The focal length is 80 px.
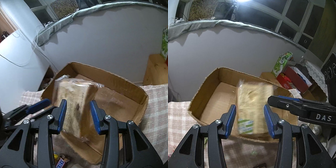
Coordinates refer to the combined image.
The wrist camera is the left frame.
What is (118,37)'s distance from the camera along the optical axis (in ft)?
1.433

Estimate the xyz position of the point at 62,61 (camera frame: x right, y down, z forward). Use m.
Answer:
(-0.198, -0.211, 0.716)

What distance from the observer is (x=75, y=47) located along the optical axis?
0.570 m

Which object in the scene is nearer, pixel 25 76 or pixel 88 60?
pixel 25 76

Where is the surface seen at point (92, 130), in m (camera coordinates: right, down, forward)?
(0.023, 0.115, 0.171)

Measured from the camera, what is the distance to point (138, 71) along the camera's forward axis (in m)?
0.650

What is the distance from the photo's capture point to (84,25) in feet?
1.354

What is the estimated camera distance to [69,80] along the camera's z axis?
144mm

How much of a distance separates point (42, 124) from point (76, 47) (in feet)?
1.959

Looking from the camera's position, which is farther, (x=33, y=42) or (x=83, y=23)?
(x=33, y=42)

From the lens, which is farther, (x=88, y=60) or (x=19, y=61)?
(x=88, y=60)

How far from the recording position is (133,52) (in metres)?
0.502

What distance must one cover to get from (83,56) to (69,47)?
13.8 cm

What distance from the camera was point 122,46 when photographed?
0.486 metres

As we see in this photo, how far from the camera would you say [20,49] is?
44.3 centimetres

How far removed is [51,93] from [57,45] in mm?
474

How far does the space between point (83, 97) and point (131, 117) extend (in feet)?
0.443

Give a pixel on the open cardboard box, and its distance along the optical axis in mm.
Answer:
(140, 93), 135 mm
